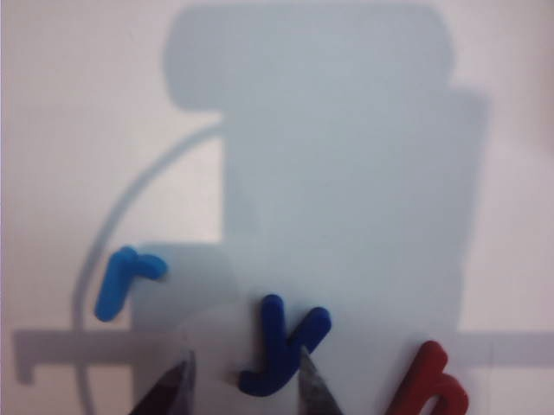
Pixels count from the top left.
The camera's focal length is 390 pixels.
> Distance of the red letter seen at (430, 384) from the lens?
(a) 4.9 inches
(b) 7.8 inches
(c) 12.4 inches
a
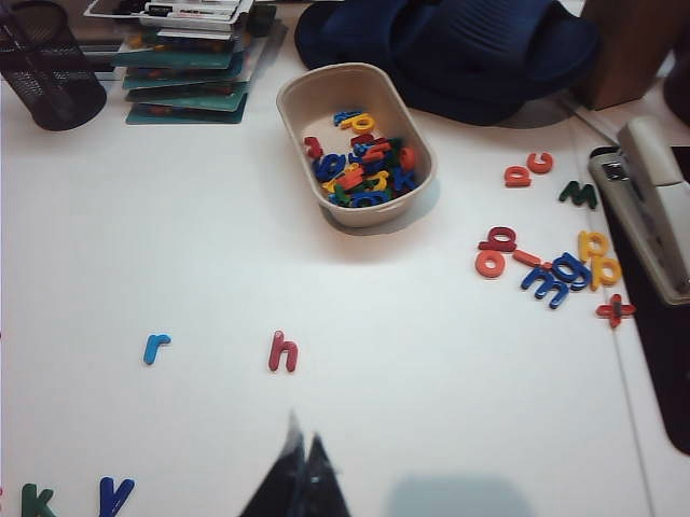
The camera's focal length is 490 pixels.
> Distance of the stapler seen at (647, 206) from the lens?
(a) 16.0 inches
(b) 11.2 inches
a
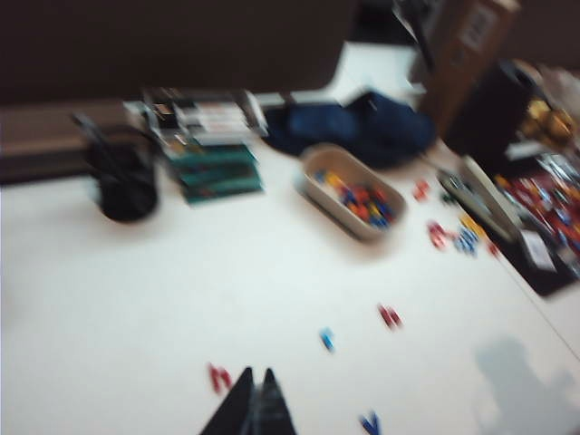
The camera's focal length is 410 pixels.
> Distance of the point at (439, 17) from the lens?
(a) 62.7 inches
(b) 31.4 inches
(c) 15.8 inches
b
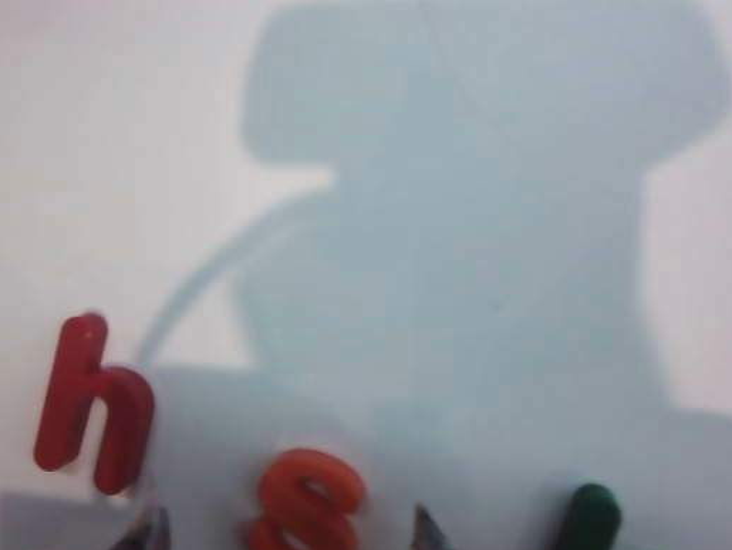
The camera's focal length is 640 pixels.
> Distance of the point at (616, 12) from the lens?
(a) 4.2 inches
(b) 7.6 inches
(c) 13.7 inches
a
